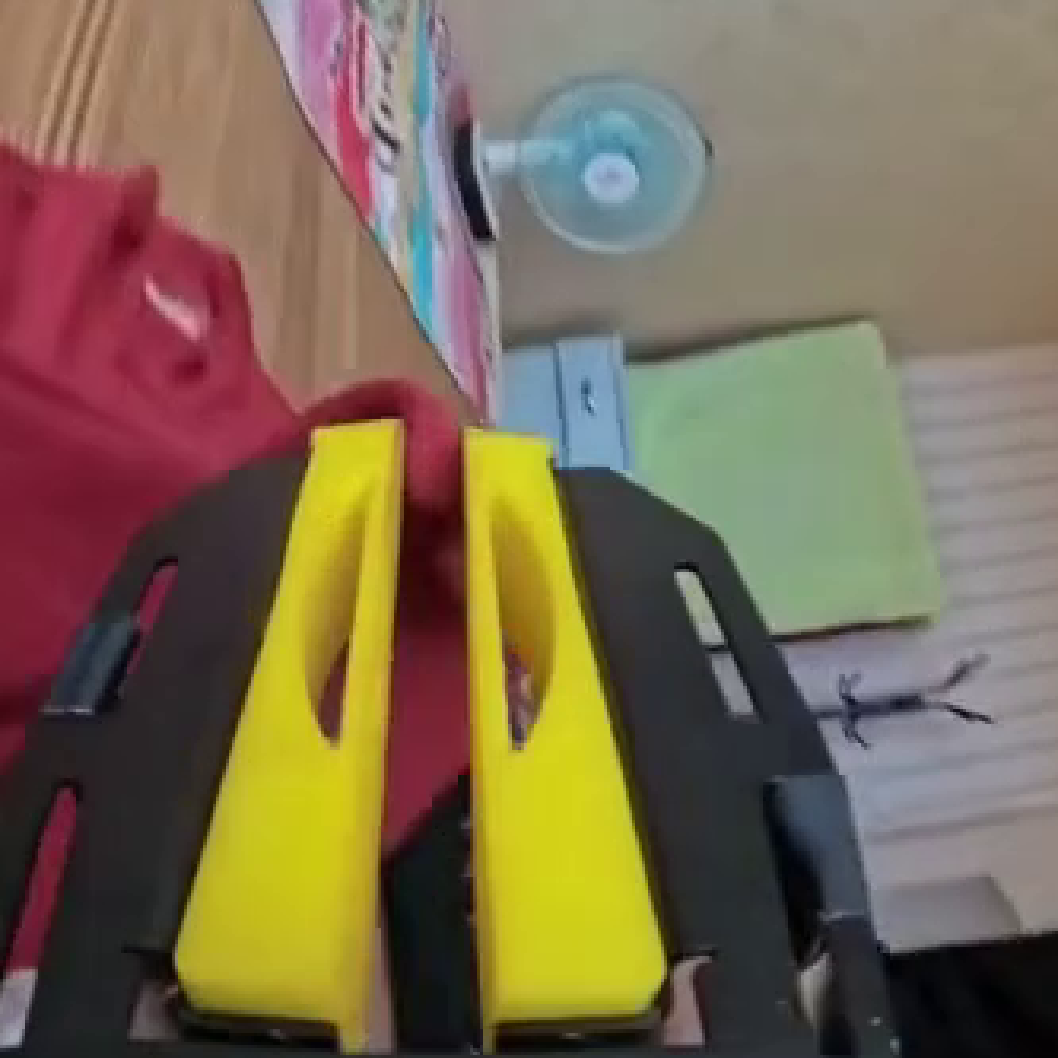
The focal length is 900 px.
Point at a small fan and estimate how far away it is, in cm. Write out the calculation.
Pixel: (617, 169)
Edges: (544, 104), (683, 225)
Span in pixels = √((683 − 544)² + (225 − 104)²) = 184 px
Physical span ≈ 37.3 cm
Depth = focal length × physical span / span in pixels = 900 × 37.3 / 184 = 182.4 cm
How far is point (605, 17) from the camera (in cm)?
173.3
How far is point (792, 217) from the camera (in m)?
2.429
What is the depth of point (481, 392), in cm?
161.0
